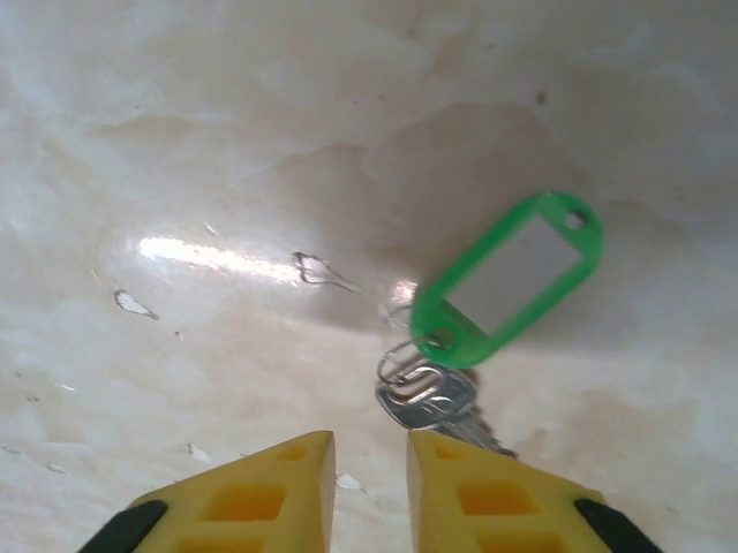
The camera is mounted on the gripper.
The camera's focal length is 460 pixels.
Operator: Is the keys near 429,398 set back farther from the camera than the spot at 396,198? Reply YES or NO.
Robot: YES
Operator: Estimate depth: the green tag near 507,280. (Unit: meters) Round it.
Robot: 0.10
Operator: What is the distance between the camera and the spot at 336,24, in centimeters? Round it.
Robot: 8
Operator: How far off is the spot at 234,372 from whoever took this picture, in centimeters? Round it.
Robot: 13
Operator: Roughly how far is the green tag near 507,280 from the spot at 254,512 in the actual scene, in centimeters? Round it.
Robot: 7
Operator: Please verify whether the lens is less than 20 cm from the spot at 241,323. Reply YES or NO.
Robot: YES
